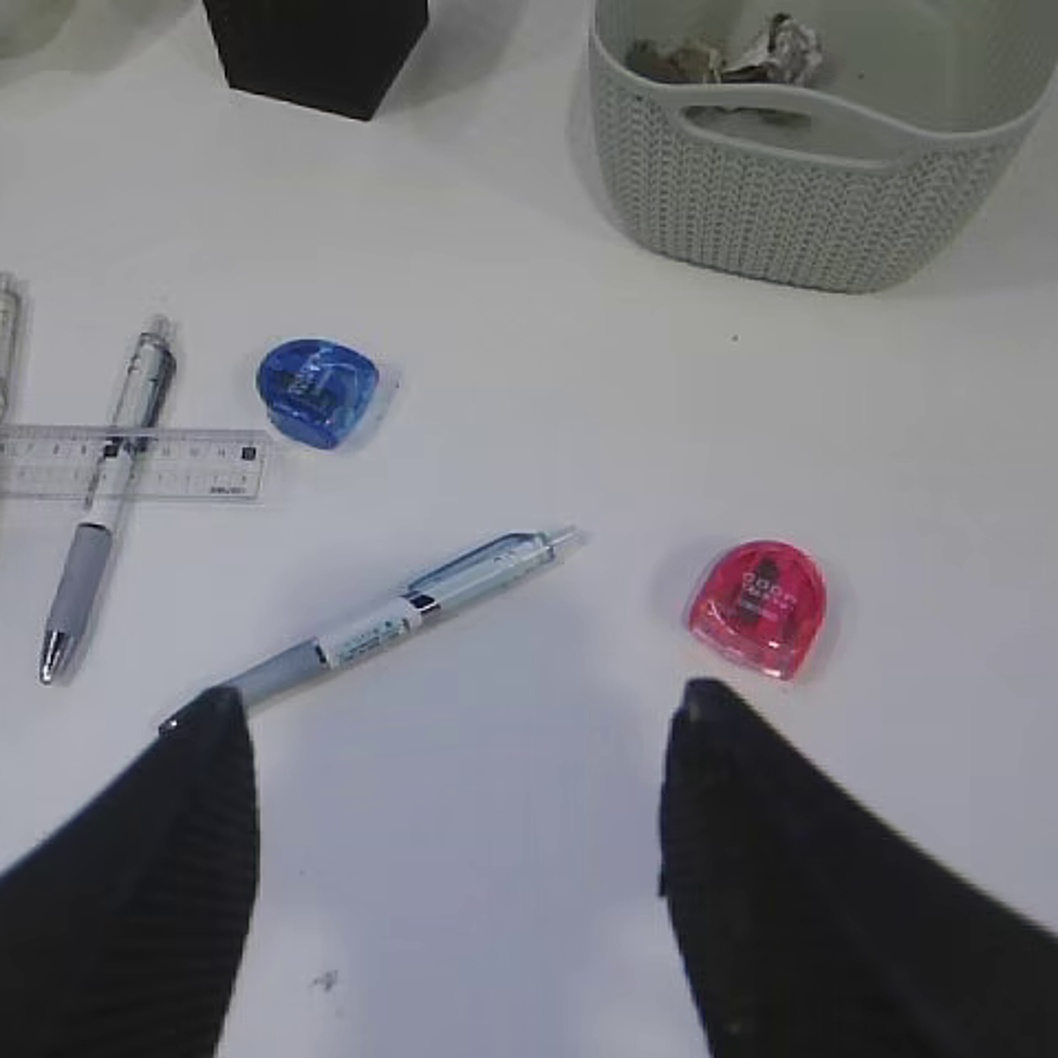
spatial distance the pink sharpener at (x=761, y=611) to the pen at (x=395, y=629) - 12 centimetres
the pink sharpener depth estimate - 34 centimetres
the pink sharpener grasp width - 4 centimetres
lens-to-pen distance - 35 centimetres
